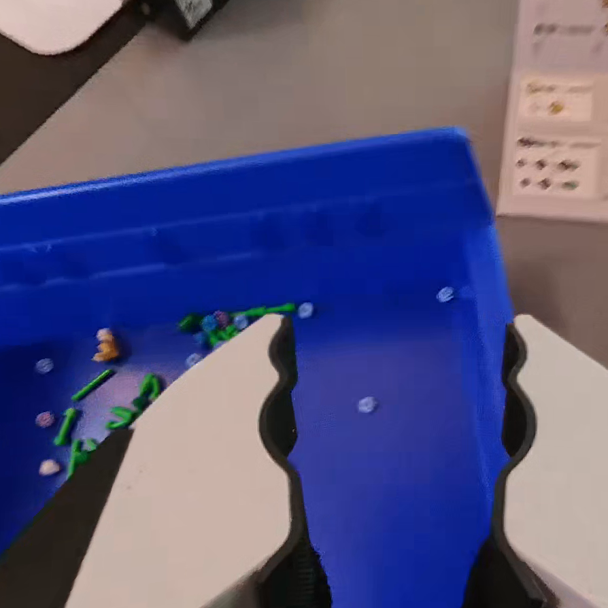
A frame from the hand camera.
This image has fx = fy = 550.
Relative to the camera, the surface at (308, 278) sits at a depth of 286 mm.
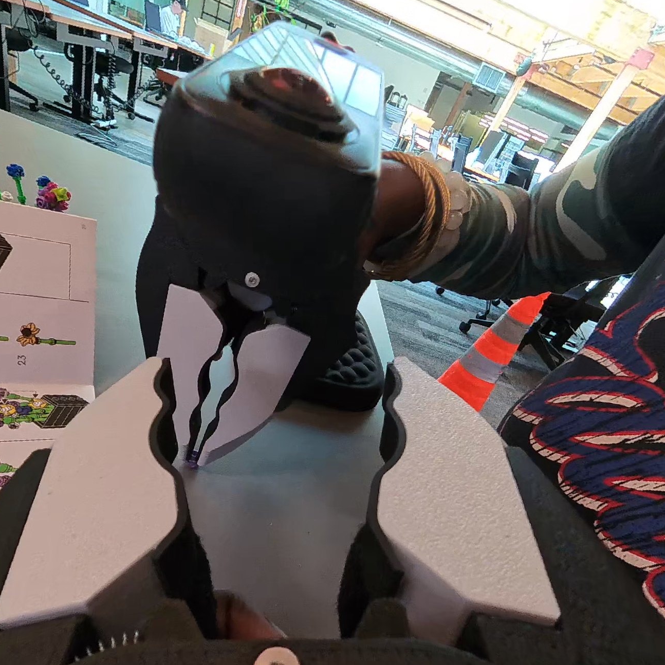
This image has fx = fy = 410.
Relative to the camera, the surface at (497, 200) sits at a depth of 315 mm.
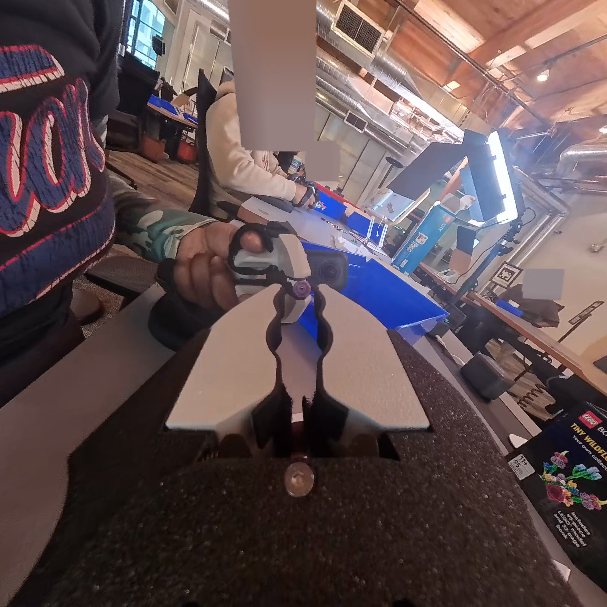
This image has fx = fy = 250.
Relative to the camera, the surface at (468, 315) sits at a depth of 2313 mm.
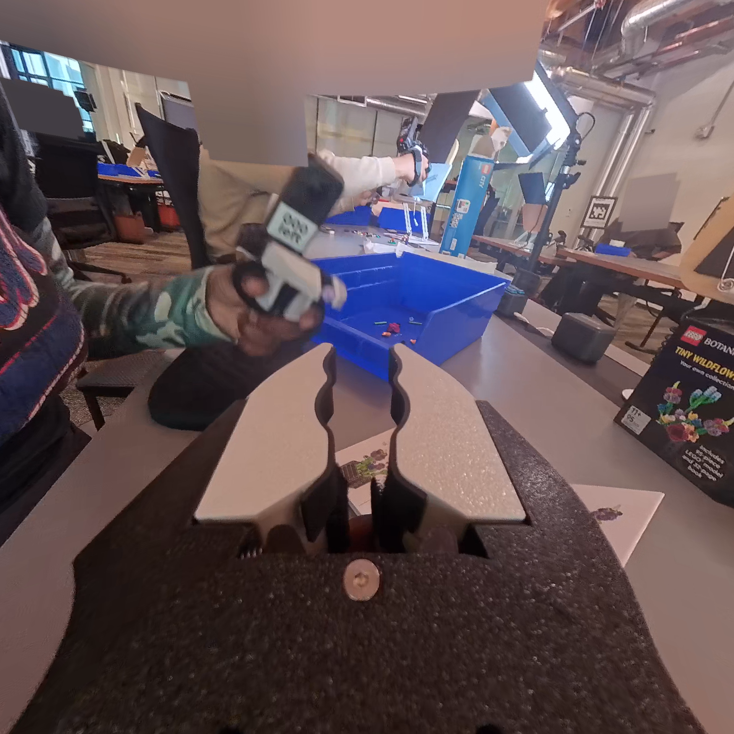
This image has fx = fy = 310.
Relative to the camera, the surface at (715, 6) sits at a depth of 2939 mm.
